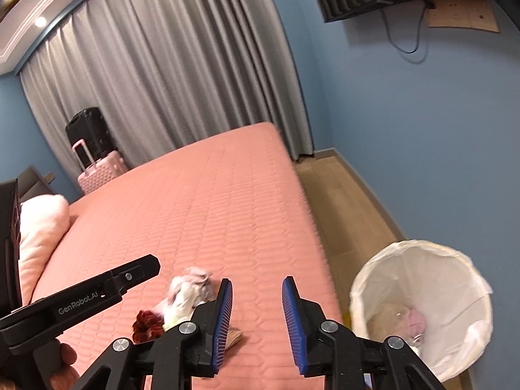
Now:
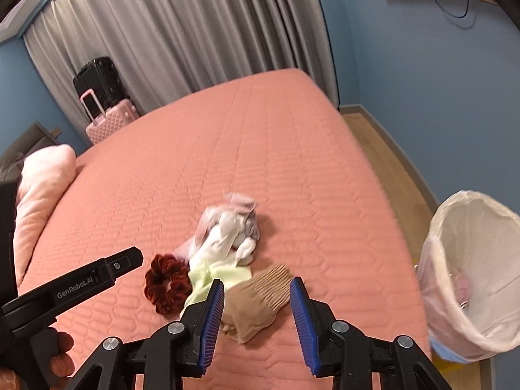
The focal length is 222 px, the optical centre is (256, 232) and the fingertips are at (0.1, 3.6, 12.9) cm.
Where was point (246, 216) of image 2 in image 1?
[202, 284]
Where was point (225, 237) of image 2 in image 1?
[186, 301]
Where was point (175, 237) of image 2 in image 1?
[154, 296]
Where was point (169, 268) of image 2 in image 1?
[149, 321]
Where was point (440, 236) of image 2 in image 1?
[361, 290]
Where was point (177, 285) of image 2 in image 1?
[155, 333]
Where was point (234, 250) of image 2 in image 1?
[194, 308]
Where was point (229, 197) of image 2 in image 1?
[189, 270]
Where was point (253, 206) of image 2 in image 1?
[207, 276]
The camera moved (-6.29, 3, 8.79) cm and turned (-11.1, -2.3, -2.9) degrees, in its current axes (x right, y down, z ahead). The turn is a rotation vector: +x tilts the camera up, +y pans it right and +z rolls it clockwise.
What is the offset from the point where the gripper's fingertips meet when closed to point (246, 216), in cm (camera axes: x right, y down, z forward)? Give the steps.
Same point in image 1: (202, 284)
Lens distortion: too large to triangulate
Estimated depth ≈ 25.3 cm
Right of the camera = (x - centre x) · depth / focal length = (246 - 256) · 25.3 / 222 = -1.1 cm
Down from the camera = (y - centre y) · depth / focal length = (216 - 232) · 25.3 / 222 = -1.8 cm
From the fingertips = (right, down, depth) - fingertips = (-1.1, -1.8, 25.3) - (0.1, 3.6, 12.9) = (-1.2, -5.4, 12.4) cm
Between the fingers? no
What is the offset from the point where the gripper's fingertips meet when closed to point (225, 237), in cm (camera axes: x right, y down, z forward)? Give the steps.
Same point in image 1: (186, 301)
Lens distortion: too large to triangulate
Estimated depth ≈ 24.7 cm
Right of the camera = (x - centre x) · depth / focal length = (225 - 256) · 24.7 / 222 = -3.4 cm
Down from the camera = (y - centre y) · depth / focal length = (237 - 232) · 24.7 / 222 = 0.6 cm
From the fingertips = (right, down, depth) - fingertips = (-3.4, 0.6, 24.7) - (0.1, 3.6, 12.9) = (-3.5, -3.0, 11.8) cm
Between the fingers? no
